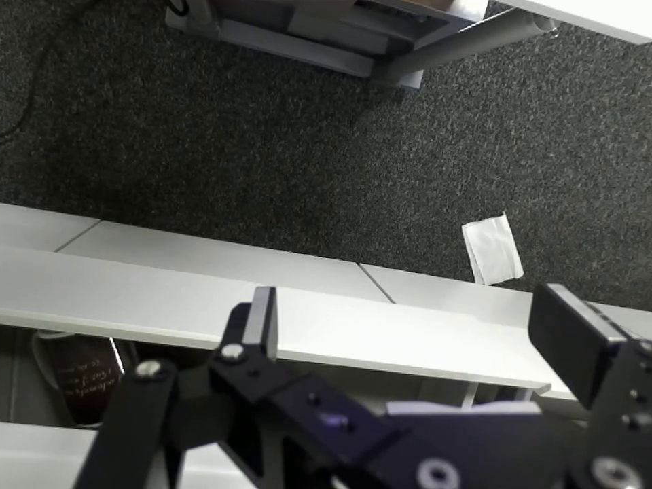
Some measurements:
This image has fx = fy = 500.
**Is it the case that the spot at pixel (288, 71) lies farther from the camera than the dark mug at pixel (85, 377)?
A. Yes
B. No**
A

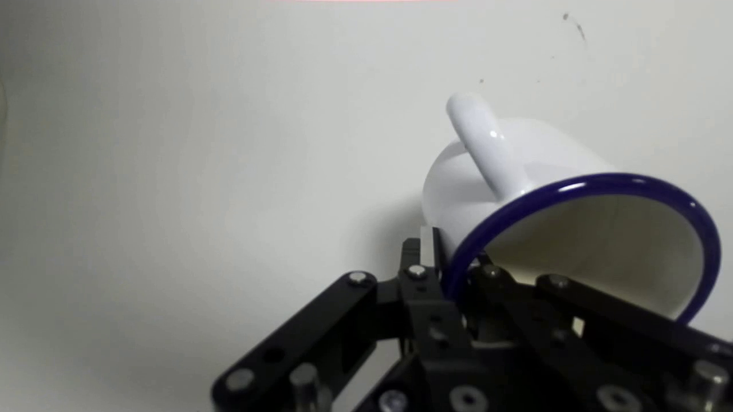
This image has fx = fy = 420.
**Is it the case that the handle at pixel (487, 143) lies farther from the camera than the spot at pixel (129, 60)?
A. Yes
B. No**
B

